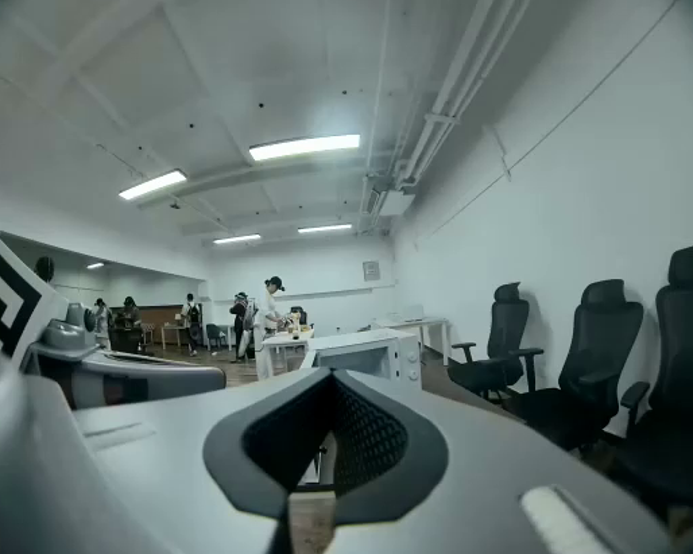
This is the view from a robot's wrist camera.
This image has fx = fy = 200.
Prompt: Is pixel (506, 169) nearer than 3 m to the camera or not?
Response: Yes

Prompt: Of pixel (321, 196) and pixel (252, 270), is the latter farther from the camera?
Response: Yes

Prompt: Work out how far pixel (374, 303) is from the camera's viewpoint.
Response: 5.65 m

Prompt: is the camera less than 2 m away from pixel (340, 196)
Response: No

Prompt: Where along the depth axis is pixel (375, 163), counting from the camera?
Response: 3.16 m

Prompt: please estimate depth for pixel (282, 200)
Response: 4.22 m

Prompt: Please compute the straight-line distance between pixel (321, 196) and pixel (340, 196).
Response: 0.42 m

